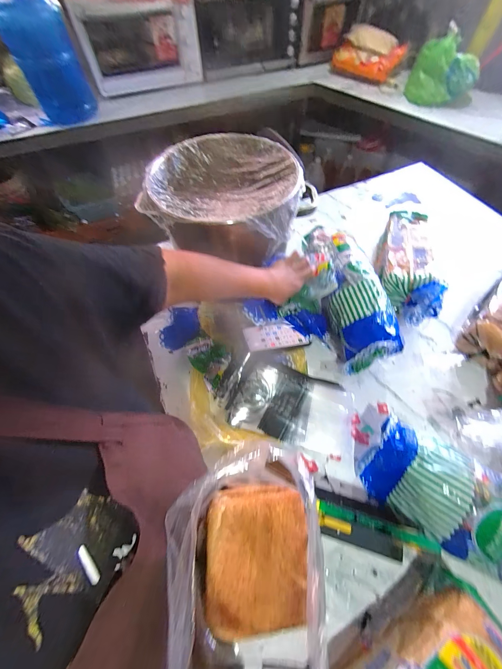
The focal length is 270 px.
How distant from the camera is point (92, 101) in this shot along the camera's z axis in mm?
1418

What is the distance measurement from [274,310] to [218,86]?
181.0 centimetres

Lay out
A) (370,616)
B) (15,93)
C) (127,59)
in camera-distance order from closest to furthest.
(370,616) → (15,93) → (127,59)

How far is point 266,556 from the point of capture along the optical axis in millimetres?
277

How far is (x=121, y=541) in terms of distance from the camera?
200 millimetres

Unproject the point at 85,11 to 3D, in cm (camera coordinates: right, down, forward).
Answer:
(-81.7, -159.8, 132.3)

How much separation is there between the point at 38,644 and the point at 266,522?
20.0 centimetres

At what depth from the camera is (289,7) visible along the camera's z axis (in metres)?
1.586

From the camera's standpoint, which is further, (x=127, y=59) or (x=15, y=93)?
(x=127, y=59)

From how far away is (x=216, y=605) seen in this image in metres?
0.256

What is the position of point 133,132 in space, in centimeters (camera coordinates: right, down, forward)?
(-71.3, -122.5, 162.7)

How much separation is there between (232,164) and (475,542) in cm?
81.2

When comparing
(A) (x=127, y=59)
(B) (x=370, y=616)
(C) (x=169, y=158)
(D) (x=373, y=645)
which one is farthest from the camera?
(A) (x=127, y=59)

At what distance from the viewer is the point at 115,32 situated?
1.405 m

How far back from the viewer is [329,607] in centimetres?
42.7

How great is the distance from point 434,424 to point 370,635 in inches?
14.81

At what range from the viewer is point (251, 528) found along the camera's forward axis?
0.289 meters

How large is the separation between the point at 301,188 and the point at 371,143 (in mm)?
1771

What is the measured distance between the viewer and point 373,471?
497 millimetres

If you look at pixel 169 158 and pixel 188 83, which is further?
pixel 188 83

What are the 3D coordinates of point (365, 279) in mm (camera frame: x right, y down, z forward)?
(255, -124, 598)

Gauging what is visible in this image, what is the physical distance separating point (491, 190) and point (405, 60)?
972 millimetres

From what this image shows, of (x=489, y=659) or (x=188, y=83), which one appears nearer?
(x=489, y=659)
